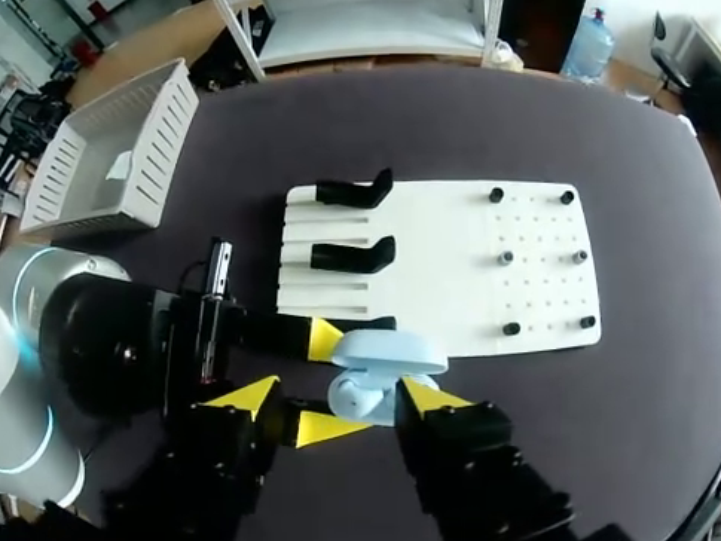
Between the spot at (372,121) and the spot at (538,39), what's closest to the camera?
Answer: The spot at (372,121).
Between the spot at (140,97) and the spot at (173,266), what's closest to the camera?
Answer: The spot at (173,266).
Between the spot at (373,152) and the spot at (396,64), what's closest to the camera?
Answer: The spot at (373,152).
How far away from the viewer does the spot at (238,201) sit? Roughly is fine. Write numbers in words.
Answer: Three hundred fourteen millimetres.
